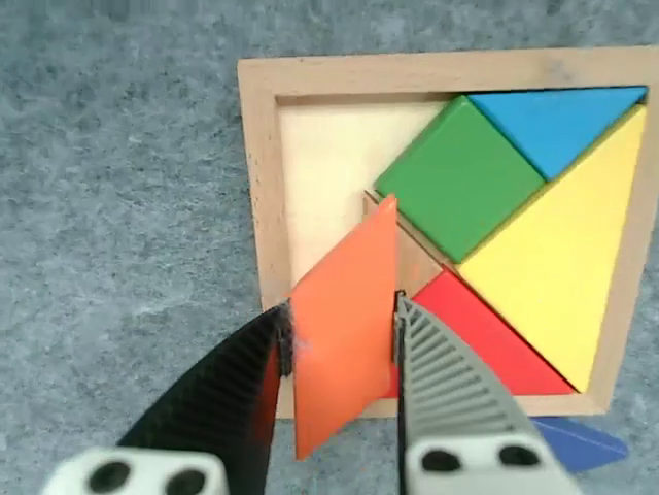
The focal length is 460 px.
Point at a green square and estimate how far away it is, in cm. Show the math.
Location: (458, 180)
Edge pixels: (415, 225), (504, 136)
Size in pixels = sqrt((504 - 415)**2 + (225 - 136)**2) = 126 px
Real size ~ 3.5 cm
Depth = focal length * real size / size in pixels = 460 * 3.5 / 126 = 12.8 cm
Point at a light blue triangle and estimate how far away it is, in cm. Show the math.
Location: (552, 124)
Edge pixels: (557, 89), (561, 173)
Size in pixels = sqrt((561 - 557)**2 + (173 - 89)**2) = 84 px
Real size ~ 2.3 cm
Depth = focal length * real size / size in pixels = 460 * 2.3 / 84 = 12.6 cm
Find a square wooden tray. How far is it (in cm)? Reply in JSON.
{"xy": [327, 121], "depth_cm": 13.6}
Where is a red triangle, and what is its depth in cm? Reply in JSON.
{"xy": [520, 368], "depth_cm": 15.7}
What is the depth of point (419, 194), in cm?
13.6
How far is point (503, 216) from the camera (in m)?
0.138
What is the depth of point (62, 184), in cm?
14.6
